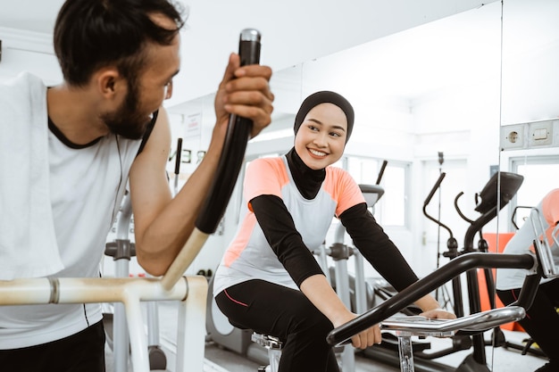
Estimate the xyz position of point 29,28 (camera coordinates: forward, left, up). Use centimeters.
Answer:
(594, 290, 183)

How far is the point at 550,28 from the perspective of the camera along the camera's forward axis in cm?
235

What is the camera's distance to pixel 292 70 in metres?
3.74

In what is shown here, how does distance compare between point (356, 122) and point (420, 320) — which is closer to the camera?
point (420, 320)

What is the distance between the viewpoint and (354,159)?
3.48m

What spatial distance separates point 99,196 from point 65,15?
1.18ft

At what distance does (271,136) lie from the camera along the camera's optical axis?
13.1 ft

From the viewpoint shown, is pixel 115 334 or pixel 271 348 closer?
pixel 271 348

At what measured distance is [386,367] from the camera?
3965 mm

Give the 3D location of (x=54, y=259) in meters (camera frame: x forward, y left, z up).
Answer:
(0.89, 0.39, -0.13)

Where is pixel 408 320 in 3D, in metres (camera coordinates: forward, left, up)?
(1.11, -0.28, -0.29)

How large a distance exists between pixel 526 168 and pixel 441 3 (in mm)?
973

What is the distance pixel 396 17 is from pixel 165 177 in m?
2.27

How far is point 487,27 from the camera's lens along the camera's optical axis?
2545mm

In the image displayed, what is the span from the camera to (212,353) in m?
4.38

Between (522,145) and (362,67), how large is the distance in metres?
1.25

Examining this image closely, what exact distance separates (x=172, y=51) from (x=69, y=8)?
20 cm

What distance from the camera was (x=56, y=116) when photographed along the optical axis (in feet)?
3.17

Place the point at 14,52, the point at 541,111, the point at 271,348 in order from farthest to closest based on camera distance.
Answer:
the point at 14,52, the point at 541,111, the point at 271,348

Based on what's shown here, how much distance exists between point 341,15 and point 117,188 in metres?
2.57

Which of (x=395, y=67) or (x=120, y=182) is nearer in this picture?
(x=120, y=182)

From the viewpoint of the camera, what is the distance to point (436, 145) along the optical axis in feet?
9.98

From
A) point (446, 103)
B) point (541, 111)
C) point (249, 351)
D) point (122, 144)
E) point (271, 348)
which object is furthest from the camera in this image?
point (249, 351)
